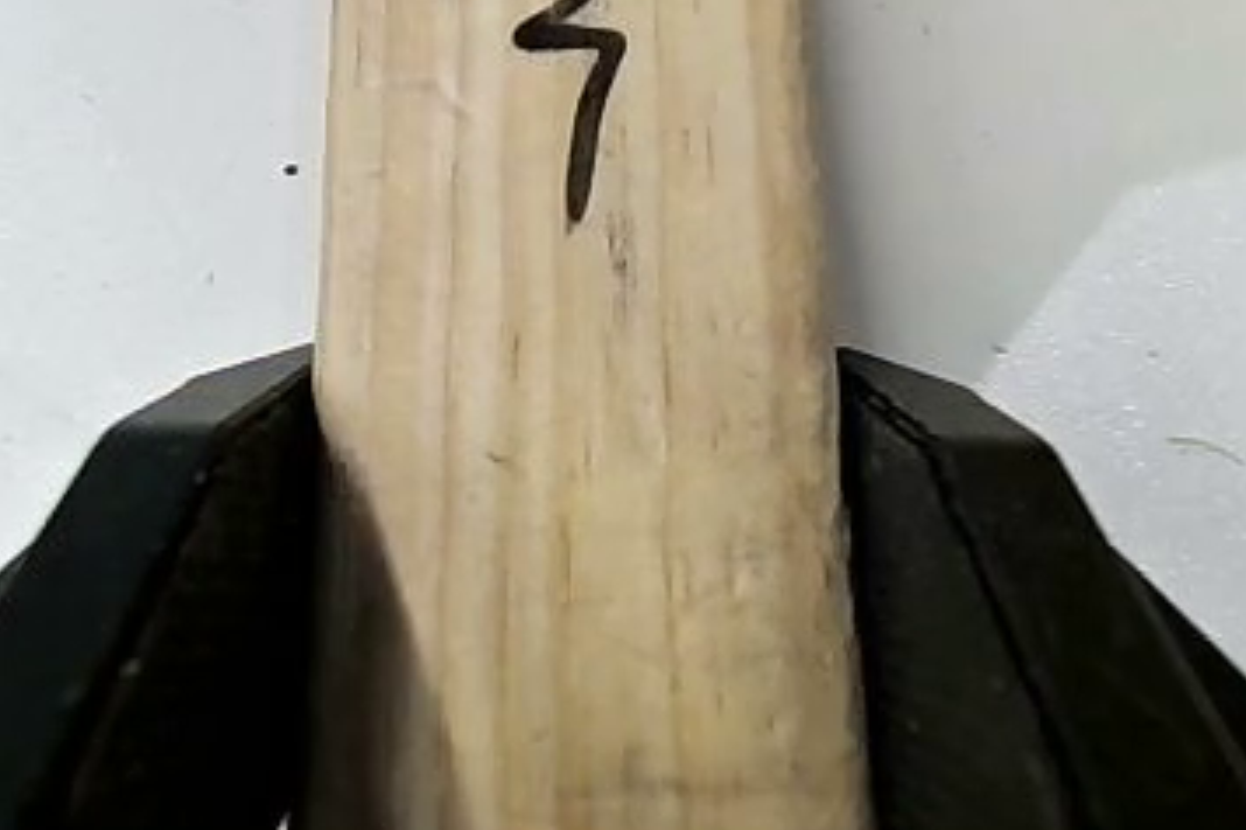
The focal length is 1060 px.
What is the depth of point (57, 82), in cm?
11.4
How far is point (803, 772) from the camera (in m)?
0.070
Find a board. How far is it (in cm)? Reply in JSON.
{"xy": [586, 814], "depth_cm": 6.9}
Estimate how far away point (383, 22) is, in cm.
8.9
